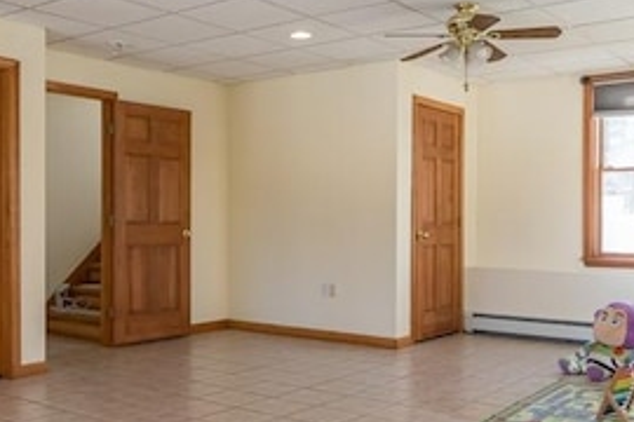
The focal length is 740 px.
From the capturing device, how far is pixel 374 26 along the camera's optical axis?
18.6 feet

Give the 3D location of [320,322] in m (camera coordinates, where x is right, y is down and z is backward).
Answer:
(0.03, 1.12, -7.33)

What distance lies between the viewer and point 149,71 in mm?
7231

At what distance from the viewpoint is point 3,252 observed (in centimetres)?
544

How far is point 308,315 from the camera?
7413 millimetres

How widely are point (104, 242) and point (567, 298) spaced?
448 cm

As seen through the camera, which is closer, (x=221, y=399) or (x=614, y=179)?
(x=221, y=399)

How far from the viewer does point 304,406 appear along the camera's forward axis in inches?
187

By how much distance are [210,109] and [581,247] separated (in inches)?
162

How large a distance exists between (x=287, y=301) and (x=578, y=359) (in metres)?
2.97

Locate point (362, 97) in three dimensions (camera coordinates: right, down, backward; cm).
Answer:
(43, -109, -709)

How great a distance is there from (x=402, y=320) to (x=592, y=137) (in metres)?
2.68

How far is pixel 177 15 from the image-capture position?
208 inches

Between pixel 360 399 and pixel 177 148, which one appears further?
pixel 177 148

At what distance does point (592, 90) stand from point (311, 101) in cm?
280

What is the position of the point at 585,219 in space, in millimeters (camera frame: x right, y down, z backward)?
(2687, 86, -7481)

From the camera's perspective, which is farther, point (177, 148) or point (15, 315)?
point (177, 148)

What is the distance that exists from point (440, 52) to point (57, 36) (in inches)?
121

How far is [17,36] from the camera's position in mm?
5504

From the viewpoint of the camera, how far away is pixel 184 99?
7.62 m

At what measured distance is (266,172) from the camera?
25.4 feet
